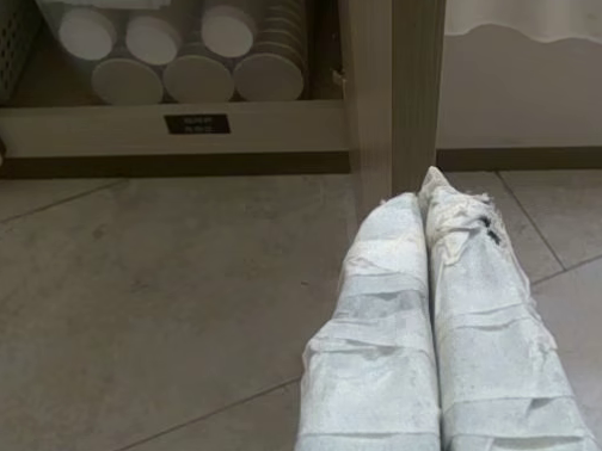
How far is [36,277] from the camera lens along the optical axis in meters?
0.900

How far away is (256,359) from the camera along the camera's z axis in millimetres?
806

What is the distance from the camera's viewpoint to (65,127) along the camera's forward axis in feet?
2.981

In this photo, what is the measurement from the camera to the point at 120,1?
79.4cm

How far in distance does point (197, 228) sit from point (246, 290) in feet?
0.362

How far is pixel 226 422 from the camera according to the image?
2.515ft

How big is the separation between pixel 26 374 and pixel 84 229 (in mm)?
189

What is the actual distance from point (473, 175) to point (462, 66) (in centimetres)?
17.6

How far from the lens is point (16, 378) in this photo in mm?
823

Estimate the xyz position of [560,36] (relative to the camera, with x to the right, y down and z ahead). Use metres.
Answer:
(0.249, -0.181, 0.725)

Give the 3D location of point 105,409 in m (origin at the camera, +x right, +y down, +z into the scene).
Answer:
(-0.198, 0.189, 0.791)

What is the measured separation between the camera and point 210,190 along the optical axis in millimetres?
955

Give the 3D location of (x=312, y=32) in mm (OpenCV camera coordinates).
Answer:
(14, -217, 878)

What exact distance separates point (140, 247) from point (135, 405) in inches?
7.84

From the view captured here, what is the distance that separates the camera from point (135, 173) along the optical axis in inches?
38.30

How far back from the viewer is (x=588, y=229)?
33.91 inches

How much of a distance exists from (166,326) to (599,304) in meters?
0.469

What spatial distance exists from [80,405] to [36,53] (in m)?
0.453
